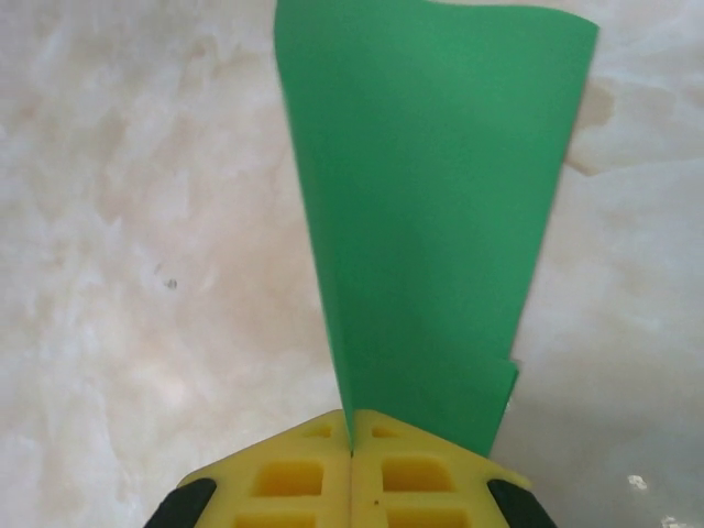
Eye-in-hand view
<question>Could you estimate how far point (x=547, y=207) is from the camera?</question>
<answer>Roughly 11cm</answer>
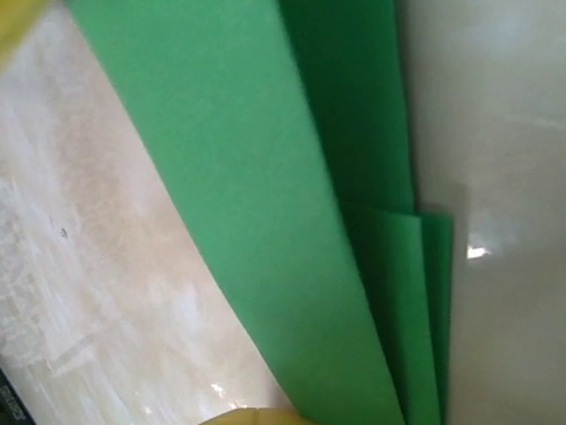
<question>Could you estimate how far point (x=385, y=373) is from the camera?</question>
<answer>Roughly 6cm</answer>
